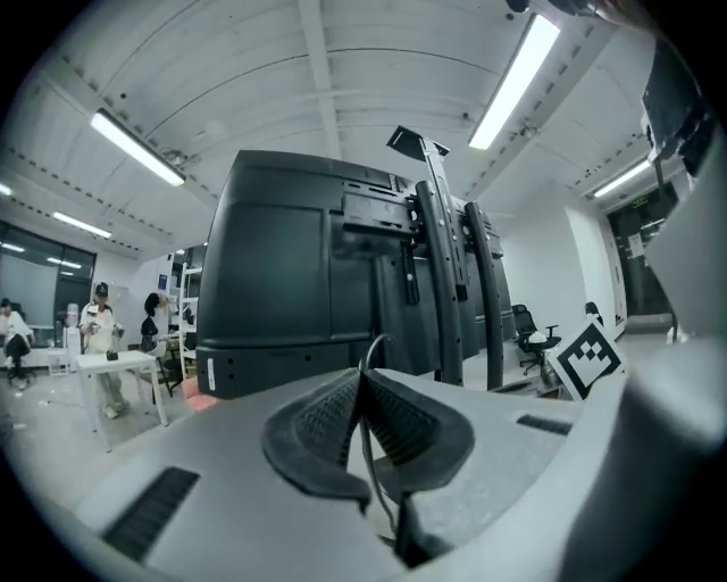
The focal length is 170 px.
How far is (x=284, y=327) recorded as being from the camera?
334 millimetres

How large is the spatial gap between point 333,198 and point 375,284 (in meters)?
0.272

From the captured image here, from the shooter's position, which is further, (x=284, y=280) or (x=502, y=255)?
(x=502, y=255)

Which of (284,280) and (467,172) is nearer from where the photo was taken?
(284,280)

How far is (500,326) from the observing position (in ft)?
1.401

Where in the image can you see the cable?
(367, 449)

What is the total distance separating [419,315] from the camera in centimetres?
42.6

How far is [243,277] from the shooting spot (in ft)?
1.077

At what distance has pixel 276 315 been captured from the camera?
1.099ft

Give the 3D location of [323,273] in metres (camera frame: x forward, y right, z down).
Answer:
(0.392, -0.091, -0.037)

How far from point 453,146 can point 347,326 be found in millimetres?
2368

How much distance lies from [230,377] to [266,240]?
303 mm

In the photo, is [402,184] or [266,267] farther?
[402,184]

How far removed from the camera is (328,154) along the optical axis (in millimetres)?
1496

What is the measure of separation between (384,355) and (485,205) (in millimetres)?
3239

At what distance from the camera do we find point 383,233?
389 millimetres

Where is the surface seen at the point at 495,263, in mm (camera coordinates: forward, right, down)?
(688, 631, -123)

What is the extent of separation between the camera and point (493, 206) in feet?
7.813
